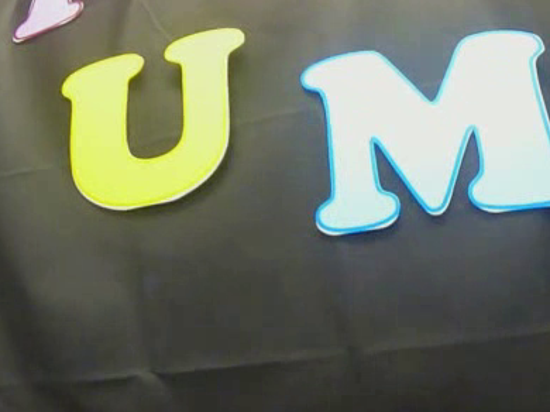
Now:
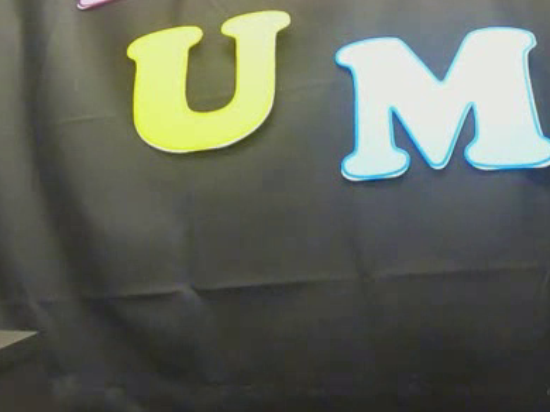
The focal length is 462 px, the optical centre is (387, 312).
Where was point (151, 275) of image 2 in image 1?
[106, 356]
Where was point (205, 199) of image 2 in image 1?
[157, 264]
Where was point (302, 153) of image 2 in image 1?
[269, 202]
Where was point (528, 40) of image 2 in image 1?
[533, 44]
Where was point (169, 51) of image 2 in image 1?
[108, 85]
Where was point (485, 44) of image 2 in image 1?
[483, 52]
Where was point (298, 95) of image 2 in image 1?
[259, 130]
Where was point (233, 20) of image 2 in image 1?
[178, 43]
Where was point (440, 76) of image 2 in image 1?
[431, 95]
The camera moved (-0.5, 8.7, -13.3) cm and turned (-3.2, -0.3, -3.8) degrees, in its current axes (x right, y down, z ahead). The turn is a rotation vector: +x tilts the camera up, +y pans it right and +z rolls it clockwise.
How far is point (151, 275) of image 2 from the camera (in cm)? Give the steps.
Same point in image 1: (106, 356)
Lens distortion: too large to triangulate
Estimated depth ~ 72.6 cm
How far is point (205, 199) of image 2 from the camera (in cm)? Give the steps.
Same point in image 1: (157, 264)
Lens distortion: too large to triangulate
Estimated depth ~ 71.5 cm
